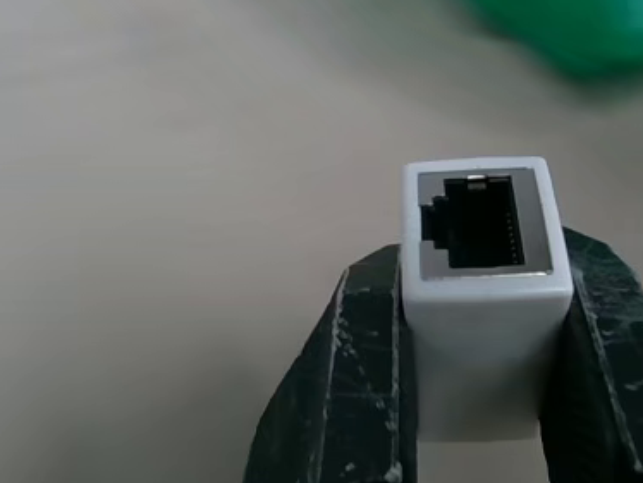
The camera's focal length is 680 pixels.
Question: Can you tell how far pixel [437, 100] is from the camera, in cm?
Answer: 19 cm

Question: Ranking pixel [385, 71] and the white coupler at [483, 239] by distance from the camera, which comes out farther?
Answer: Pixel [385, 71]

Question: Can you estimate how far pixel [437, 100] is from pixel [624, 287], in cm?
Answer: 12 cm

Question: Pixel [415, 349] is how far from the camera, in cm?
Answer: 7 cm

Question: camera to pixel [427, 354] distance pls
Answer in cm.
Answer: 7 cm

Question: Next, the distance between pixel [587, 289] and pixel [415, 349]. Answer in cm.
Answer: 2 cm

